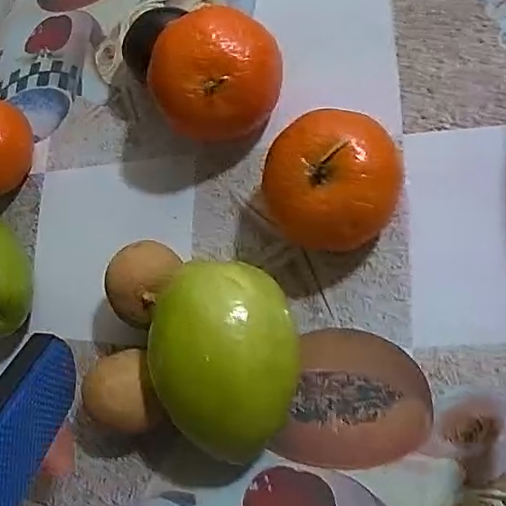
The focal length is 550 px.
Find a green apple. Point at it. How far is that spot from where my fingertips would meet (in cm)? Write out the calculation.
Where the fingertips would meet: pixel (303, 334), depth ≈ 12.9 cm
Green apple: pixel (223, 358), depth ≈ 12.3 cm
Forward = object depth - fingertip depth = 12.3 - 12.9 = -0.6 cm
Right of the fingertips ≈ -1.9 cm
Down from the fingertips ≈ 0.4 cm
Total distance = sqrt(forward^2 + right^2 + down^2) = sqrt((-0.6)^2 + (-1.9)^2 + 0.4^2) = 2.0 cm
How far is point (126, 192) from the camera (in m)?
0.18
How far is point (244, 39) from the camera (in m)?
0.15
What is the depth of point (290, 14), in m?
0.18
